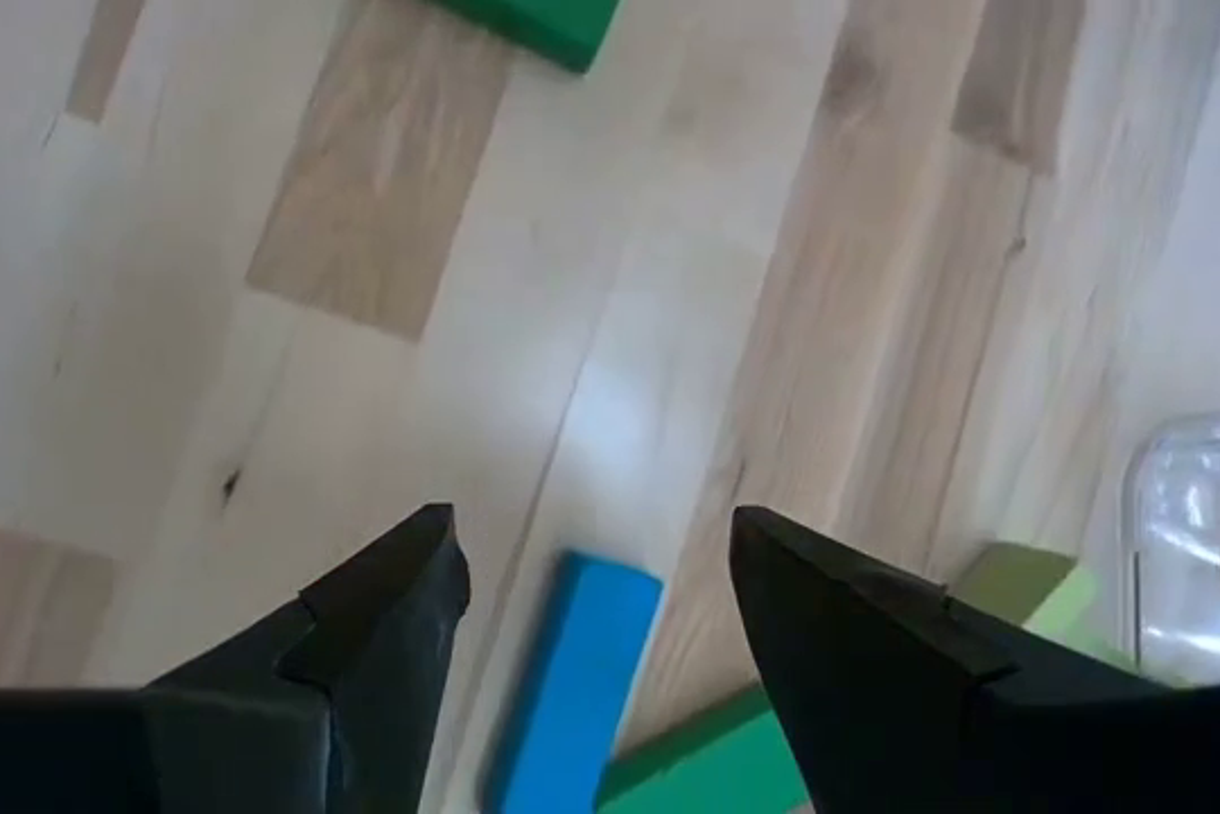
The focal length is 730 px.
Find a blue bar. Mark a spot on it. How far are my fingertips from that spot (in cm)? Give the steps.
Where the fingertips would meet: at (606, 536), depth ~ 10.9 cm
Blue bar: at (577, 677), depth ~ 18.4 cm
Ahead = object depth - fingertip depth = 18.4 - 10.9 = 7.5 cm
Right of the fingertips ~ 0.0 cm
Down from the fingertips ~ 4.8 cm
Total distance = sqrt(ahead**2 + right**2 + down**2) = sqrt(7.5**2 + 0.0**2 + 4.8**2) = 8.9 cm
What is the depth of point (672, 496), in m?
0.204
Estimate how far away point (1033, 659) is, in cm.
6.2
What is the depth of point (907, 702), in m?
0.067
